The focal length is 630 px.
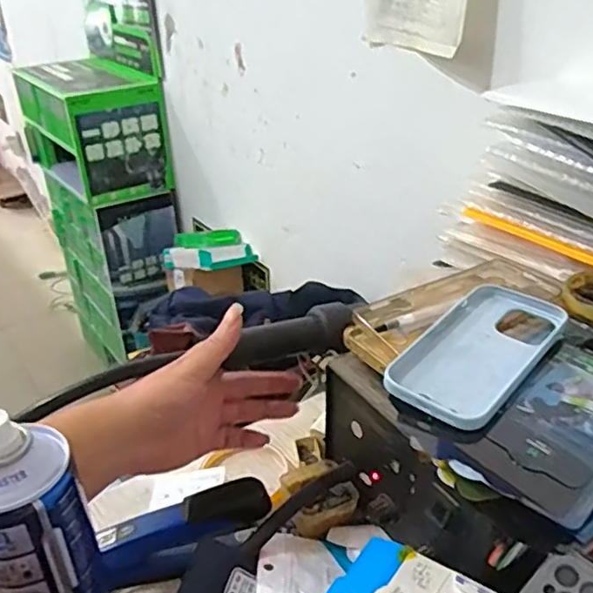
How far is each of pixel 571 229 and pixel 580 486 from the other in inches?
13.26

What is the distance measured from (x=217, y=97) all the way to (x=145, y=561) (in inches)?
41.60

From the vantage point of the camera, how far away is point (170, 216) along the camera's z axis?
5.418 ft

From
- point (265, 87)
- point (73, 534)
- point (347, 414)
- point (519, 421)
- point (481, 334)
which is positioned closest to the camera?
point (73, 534)

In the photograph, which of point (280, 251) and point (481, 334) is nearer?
point (481, 334)

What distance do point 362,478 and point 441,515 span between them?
0.340 feet

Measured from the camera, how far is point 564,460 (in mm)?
364

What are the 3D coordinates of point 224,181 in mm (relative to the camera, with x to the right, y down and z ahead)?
(-162, -256, 1432)

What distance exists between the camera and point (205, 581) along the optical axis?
1.437 feet

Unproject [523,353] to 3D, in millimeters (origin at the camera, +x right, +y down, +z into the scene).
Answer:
(160, 40, 438)

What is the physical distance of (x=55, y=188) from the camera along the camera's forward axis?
1.805 meters

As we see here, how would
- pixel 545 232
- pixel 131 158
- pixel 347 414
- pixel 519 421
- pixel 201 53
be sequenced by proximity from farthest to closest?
pixel 131 158 → pixel 201 53 → pixel 545 232 → pixel 347 414 → pixel 519 421

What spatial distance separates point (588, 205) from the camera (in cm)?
58.4

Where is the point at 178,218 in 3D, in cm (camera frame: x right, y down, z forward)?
(-30.7, -20.1, 165.4)

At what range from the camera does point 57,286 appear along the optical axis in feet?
8.310

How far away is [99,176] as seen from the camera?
1.589 metres

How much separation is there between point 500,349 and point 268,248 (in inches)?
37.15

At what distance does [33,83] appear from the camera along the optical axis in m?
1.667

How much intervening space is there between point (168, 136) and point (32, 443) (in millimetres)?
1369

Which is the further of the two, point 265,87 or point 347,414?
point 265,87

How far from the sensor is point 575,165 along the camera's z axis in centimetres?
57.6

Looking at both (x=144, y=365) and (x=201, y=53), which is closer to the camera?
(x=144, y=365)

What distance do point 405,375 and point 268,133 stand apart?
894mm
